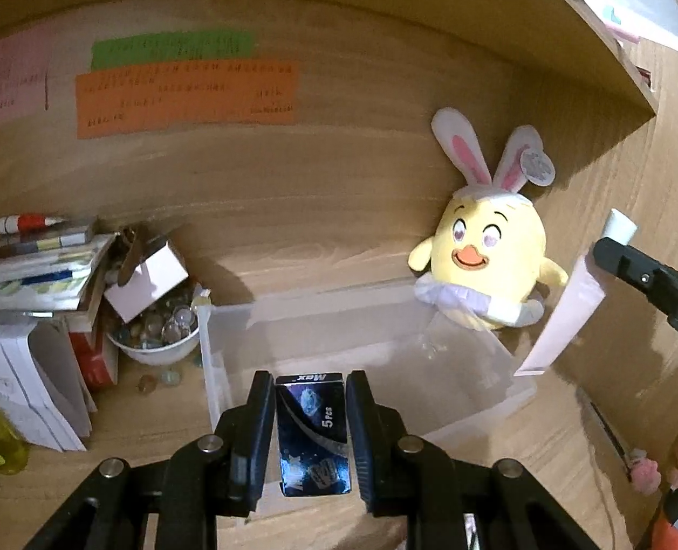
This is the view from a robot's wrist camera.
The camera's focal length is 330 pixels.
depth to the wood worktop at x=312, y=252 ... 397 millimeters.
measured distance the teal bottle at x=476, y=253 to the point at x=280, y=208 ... Not in this picture.
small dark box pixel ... x=313, y=435
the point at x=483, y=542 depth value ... 50 millimeters.
